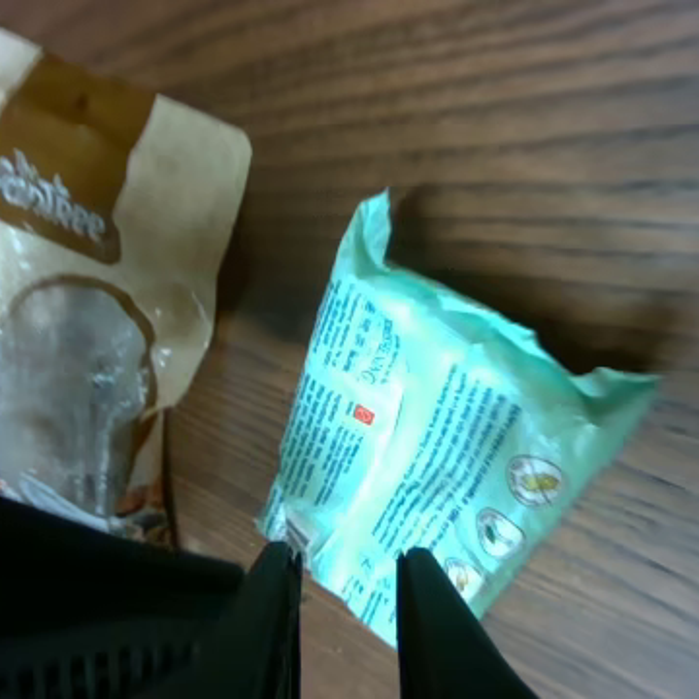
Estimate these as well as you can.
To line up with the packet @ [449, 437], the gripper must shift right.
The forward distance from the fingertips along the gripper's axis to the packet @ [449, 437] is 4.8 centimetres.
